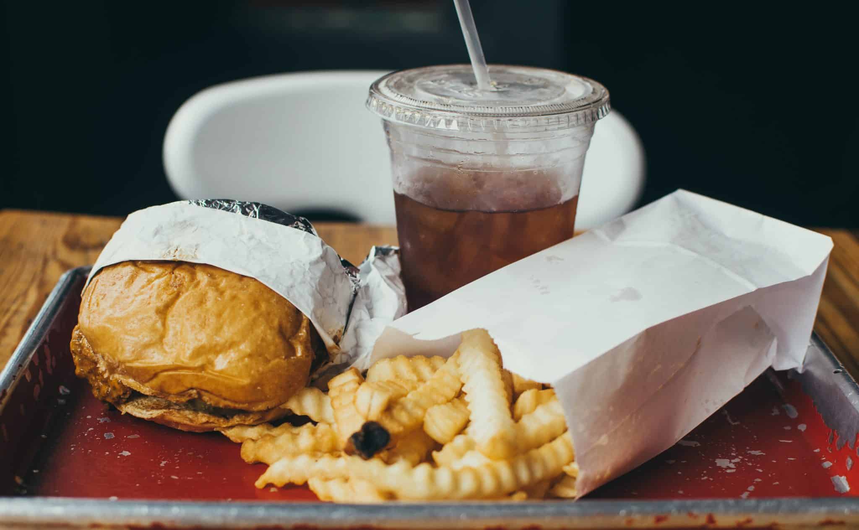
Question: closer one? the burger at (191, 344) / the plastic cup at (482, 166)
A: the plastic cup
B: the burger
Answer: B

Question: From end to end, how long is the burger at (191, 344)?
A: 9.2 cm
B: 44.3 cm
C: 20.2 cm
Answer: A

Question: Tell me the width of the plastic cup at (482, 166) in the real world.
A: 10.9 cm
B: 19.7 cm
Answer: A

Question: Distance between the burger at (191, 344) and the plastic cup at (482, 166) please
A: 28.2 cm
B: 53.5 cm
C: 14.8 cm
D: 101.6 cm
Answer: C

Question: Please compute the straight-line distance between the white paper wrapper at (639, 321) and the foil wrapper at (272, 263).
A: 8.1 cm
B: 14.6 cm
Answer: B

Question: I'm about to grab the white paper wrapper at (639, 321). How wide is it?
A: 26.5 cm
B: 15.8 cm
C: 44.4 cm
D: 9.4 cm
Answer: D

